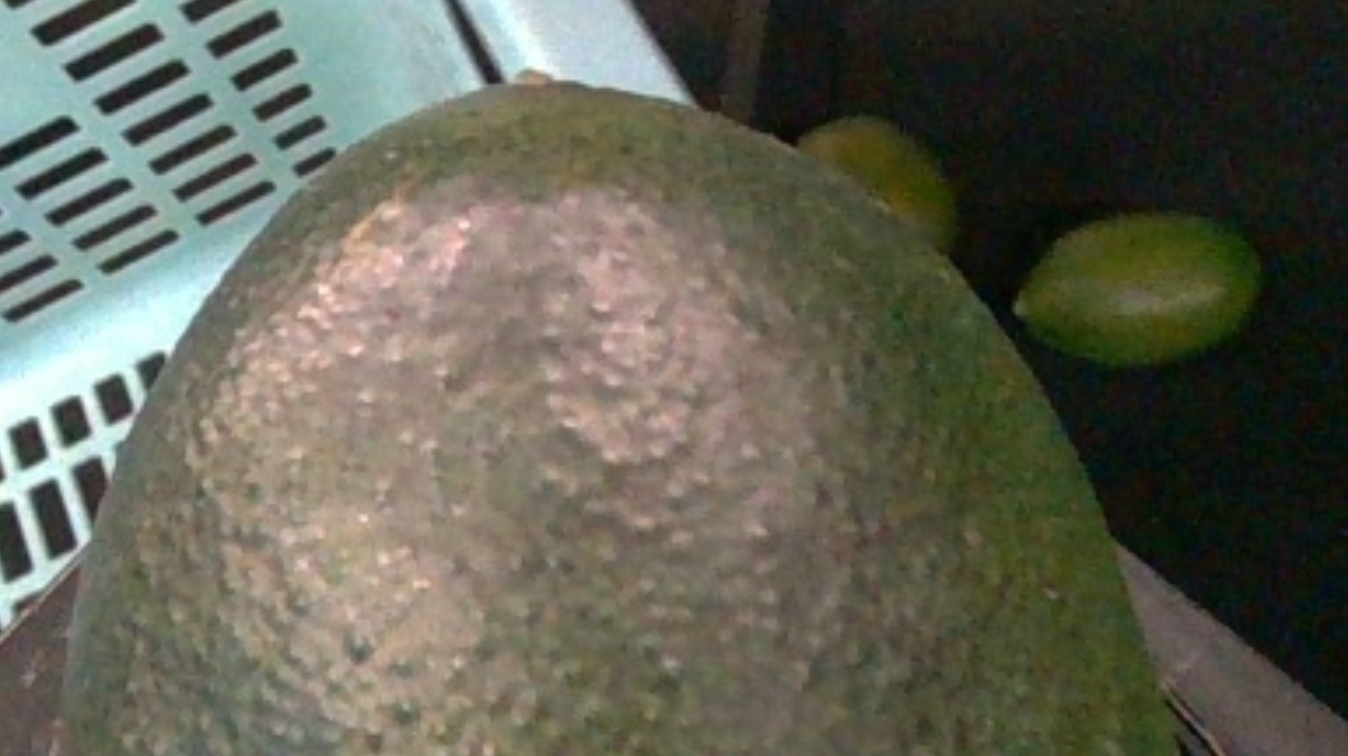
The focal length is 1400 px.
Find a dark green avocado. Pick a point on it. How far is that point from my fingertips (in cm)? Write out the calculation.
Where the fingertips would meet: at (598, 517), depth ≈ 10.0 cm
Dark green avocado: at (607, 617), depth ≈ 5.9 cm
Ahead = object depth - fingertip depth = 5.9 - 10.0 = -4.1 cm
Right of the fingertips ≈ -0.3 cm
Down from the fingertips ≈ -0.5 cm
Distance = √(ahead² + right² + down²) = √((-4.1)² + (-0.3)² + (-0.5)²) = 4.1 cm
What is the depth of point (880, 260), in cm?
7.1
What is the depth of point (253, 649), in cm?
6.0
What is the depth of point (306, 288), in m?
0.069
